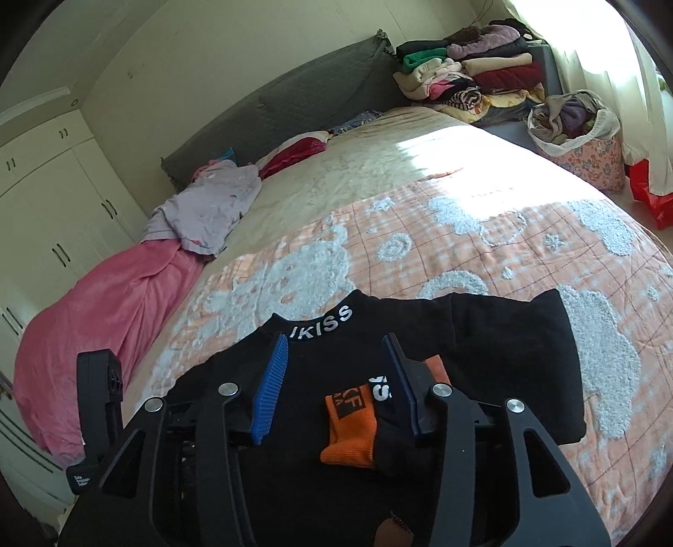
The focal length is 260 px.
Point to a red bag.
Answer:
[639,181]

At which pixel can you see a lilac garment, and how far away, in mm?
(210, 205), 989 mm

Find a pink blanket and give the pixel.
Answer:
(104, 316)

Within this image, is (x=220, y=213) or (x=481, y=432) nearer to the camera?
(x=481, y=432)

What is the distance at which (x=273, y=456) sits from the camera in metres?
0.224

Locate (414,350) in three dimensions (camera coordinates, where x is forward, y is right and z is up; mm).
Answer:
(251, 82, -77)

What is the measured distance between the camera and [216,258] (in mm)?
812

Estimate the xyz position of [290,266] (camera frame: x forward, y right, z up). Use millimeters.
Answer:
(519, -89, 18)

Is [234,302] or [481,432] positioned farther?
[234,302]

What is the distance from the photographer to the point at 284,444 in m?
0.231

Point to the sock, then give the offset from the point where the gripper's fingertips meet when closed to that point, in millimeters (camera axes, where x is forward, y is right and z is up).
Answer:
(353, 429), offset (81, 16, -106)

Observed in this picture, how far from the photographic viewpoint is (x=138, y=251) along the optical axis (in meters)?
0.705

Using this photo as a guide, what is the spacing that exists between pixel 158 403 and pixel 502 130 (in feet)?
5.434

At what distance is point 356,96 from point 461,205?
161.5cm

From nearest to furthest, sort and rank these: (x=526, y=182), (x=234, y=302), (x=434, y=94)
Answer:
(x=526, y=182)
(x=234, y=302)
(x=434, y=94)

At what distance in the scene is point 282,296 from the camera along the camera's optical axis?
454 mm

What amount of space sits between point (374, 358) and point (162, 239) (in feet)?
2.878

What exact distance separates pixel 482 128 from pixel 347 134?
2.641 ft

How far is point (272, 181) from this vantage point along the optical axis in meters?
1.330

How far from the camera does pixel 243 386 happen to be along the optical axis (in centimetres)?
8.2

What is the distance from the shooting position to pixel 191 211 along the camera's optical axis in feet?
2.929
